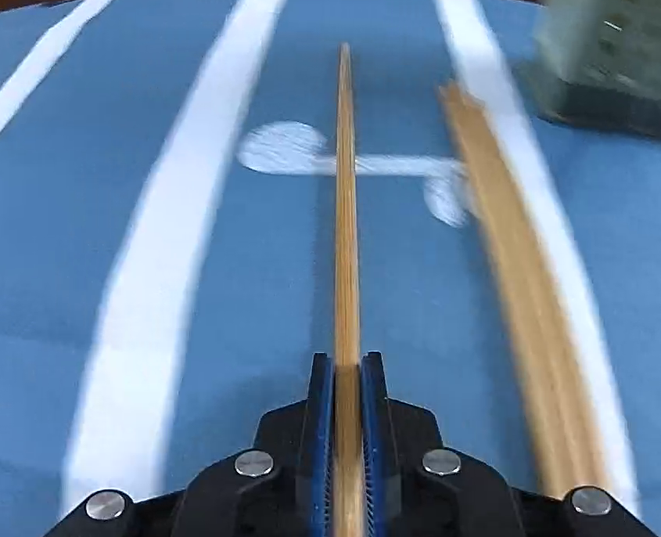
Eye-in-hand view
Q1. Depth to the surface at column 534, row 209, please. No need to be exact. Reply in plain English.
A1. About 7 inches.

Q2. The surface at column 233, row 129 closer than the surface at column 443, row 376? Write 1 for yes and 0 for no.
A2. 0

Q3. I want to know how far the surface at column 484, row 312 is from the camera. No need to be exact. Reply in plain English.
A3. Looks like 6 inches.

